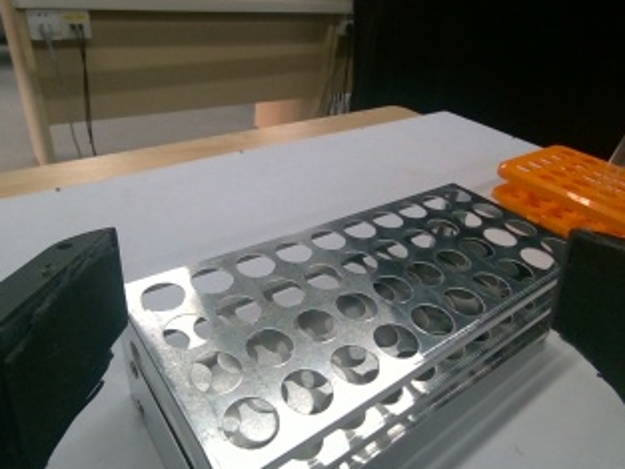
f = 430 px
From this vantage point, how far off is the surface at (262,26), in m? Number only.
1.675
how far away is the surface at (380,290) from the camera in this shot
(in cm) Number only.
21.0
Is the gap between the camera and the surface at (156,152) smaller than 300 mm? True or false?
False.
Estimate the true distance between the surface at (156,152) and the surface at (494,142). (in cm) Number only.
46.3
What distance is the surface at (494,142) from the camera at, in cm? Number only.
63.0
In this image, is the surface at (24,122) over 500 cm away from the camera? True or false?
False.
